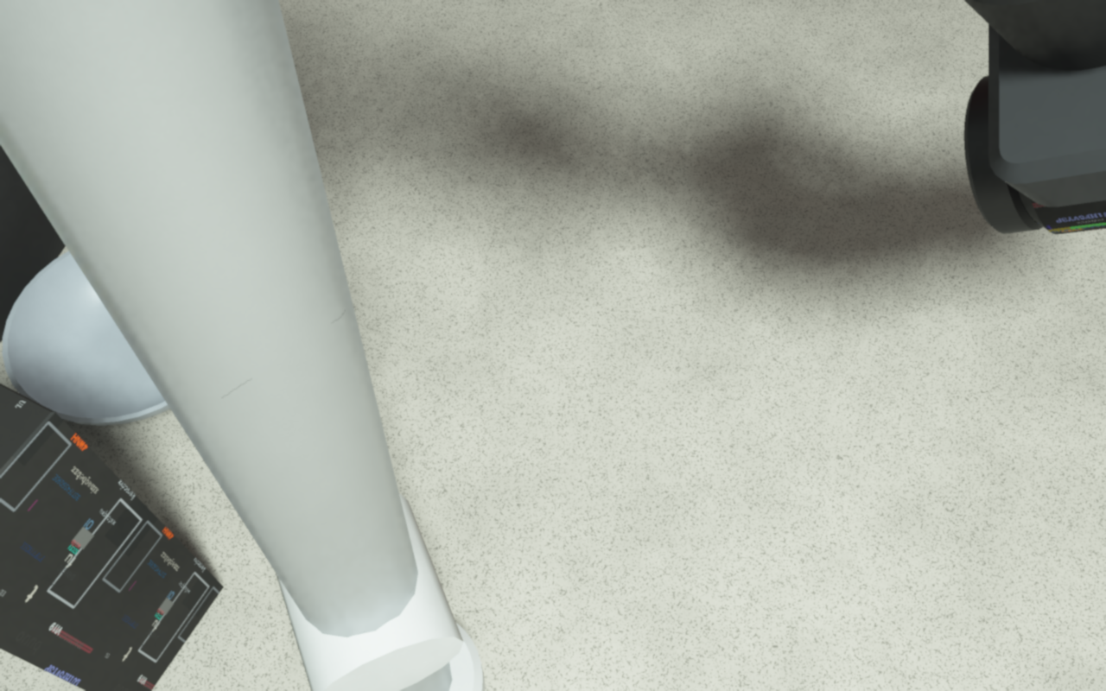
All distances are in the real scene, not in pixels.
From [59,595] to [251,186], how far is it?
1.053 ft

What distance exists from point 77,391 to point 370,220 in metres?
0.21

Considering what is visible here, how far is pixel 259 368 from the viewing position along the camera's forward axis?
0.542 ft

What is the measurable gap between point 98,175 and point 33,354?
0.52 meters

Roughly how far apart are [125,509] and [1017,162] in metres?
0.36

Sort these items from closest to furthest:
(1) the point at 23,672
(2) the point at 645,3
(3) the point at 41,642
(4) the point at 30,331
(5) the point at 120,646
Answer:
(3) the point at 41,642 < (5) the point at 120,646 < (1) the point at 23,672 < (4) the point at 30,331 < (2) the point at 645,3

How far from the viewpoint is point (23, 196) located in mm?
588

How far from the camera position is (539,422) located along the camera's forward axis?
1.878 feet

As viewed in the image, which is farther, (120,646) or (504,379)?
(504,379)

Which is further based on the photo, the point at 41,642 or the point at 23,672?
the point at 23,672

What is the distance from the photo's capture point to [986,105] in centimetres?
33.3

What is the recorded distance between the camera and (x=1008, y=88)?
243mm

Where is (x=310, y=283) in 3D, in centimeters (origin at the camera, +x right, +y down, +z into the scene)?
(-4.2, -1.1, 16.1)

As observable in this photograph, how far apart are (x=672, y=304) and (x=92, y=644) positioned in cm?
38.4

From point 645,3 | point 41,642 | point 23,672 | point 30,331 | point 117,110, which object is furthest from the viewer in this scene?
point 645,3

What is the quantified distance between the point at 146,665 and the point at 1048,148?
0.46 meters

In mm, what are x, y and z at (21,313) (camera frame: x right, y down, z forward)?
(-324, -19, 570)

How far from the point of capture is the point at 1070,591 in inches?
20.55

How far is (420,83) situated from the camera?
2.372 feet

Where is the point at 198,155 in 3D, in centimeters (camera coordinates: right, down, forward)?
(-4.7, -2.5, 12.3)

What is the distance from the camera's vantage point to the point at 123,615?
0.43 metres

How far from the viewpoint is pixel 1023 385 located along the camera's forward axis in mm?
590

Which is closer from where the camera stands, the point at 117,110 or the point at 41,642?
the point at 117,110
